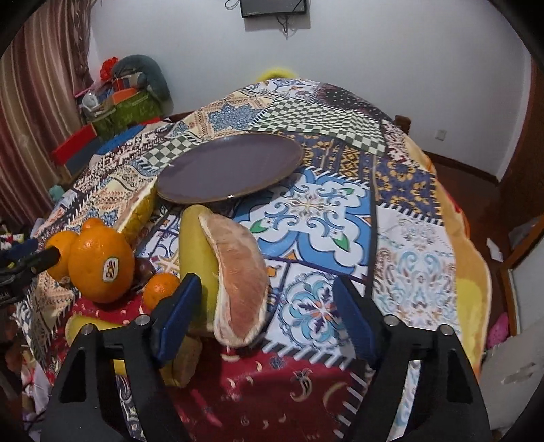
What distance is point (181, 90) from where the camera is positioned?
1.309 m

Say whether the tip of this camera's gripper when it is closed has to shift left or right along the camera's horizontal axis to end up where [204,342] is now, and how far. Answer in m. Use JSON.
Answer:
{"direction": "left", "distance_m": 0.042}

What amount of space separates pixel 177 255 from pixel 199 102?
161.7cm

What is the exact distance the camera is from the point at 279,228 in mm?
184

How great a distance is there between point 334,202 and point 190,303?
0.162 metres

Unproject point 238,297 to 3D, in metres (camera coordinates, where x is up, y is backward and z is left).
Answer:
(-0.040, -0.113, 0.016)

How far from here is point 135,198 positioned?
0.661ft

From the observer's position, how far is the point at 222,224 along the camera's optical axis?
0.157 meters

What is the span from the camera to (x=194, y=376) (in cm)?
10.3

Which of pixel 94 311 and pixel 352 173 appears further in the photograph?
pixel 352 173

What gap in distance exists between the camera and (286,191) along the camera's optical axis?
0.715 feet

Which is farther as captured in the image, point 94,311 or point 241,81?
point 241,81

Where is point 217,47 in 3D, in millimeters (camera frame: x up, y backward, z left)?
(1207, -1018, 329)

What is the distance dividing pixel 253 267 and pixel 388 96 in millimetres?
1494

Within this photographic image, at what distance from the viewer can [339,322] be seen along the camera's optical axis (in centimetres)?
12.6

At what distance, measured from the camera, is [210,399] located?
0.091m

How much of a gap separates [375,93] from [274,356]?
59.44 inches

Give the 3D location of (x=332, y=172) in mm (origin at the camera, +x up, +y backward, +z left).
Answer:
(66, -247, -82)

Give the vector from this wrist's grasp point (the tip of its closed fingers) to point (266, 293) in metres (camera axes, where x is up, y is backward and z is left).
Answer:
(-0.009, -0.006, 0.001)

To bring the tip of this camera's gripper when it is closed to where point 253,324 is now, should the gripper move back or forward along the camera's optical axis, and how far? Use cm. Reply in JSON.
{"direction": "back", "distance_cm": 1.9}

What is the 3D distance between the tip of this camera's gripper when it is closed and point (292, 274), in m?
0.030

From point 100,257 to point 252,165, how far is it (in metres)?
0.209

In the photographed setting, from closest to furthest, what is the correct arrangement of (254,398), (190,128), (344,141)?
(254,398) → (344,141) → (190,128)

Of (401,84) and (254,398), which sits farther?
(401,84)

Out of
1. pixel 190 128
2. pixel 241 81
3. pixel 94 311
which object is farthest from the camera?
pixel 241 81

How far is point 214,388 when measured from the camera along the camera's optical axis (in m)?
0.097

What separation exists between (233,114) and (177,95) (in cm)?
135.0
